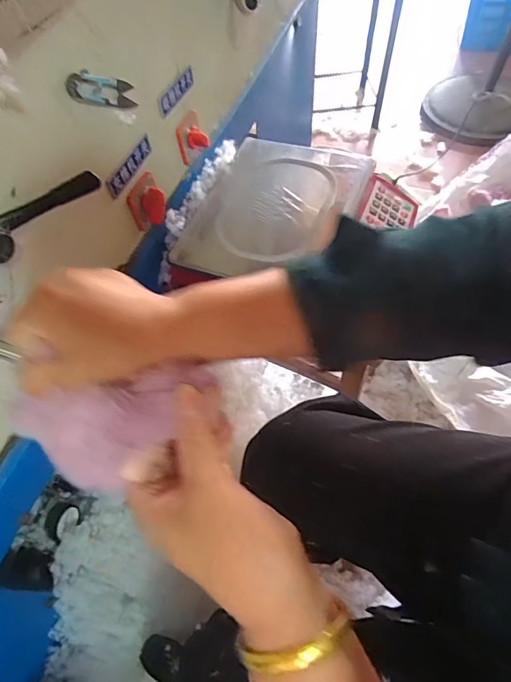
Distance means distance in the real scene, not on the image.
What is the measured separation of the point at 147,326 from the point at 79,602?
1.764ft

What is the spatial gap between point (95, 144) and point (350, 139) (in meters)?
1.308

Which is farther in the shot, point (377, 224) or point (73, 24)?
point (377, 224)

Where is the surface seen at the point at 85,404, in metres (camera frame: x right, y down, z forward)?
(-0.096, 0.036, 0.242)

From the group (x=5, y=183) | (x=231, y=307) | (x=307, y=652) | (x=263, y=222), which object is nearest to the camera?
(x=307, y=652)

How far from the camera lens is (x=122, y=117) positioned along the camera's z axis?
0.501m

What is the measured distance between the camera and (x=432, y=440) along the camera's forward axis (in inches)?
16.92

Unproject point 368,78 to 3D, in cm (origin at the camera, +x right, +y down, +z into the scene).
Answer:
(40.1, -93.1, 152.3)

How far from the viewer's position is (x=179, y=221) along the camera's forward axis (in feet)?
2.055

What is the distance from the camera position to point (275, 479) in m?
0.429

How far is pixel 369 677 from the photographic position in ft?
0.744

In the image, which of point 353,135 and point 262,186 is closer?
point 262,186

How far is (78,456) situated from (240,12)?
766 mm

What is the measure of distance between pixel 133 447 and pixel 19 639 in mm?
647

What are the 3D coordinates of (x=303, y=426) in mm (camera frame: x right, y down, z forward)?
(50, 89, 447)

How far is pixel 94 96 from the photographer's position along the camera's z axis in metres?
0.453

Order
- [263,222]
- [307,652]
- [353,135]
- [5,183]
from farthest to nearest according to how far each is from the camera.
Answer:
[353,135], [263,222], [5,183], [307,652]

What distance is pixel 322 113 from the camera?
1.579 m

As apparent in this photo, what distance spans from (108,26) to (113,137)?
0.105 metres

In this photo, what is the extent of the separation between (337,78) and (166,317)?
5.480ft

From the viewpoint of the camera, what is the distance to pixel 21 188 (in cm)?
40.1

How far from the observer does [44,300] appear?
0.793 ft

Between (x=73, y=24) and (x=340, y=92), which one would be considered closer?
(x=73, y=24)
